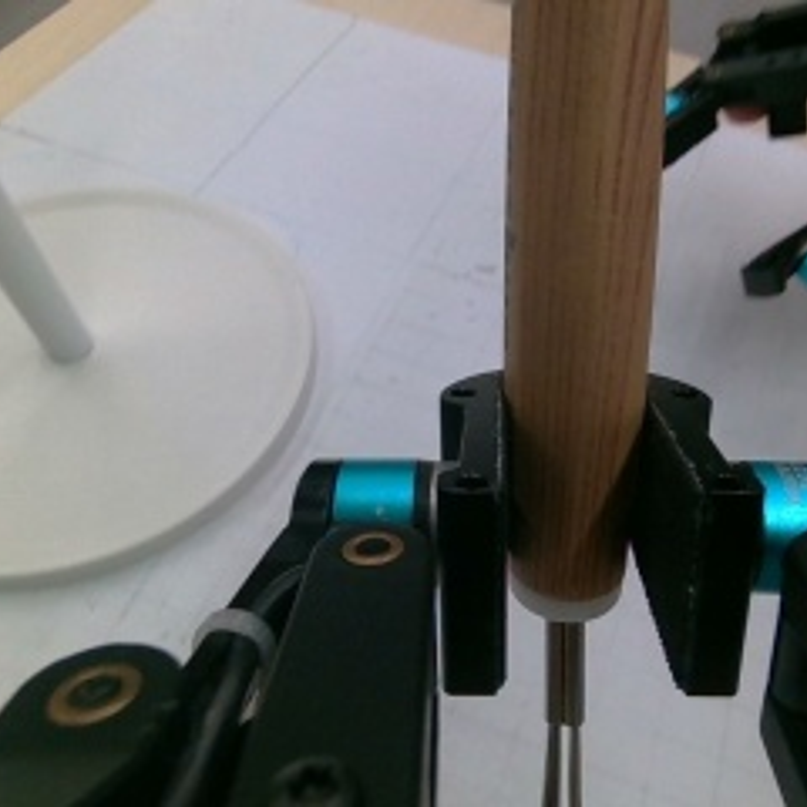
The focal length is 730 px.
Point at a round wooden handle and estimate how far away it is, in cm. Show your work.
Pixel: (586, 253)
Edge pixels: (506, 304), (651, 310)
Size in the image = sqrt((651 - 506)^2 + (310 - 304)^2) = 145 px
True size: about 1.7 cm
Distance = focal length * true size / size in the image = 730 * 1.7 / 145 = 8.6 cm
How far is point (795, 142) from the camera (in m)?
0.470
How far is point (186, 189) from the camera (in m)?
0.399
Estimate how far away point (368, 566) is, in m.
0.065
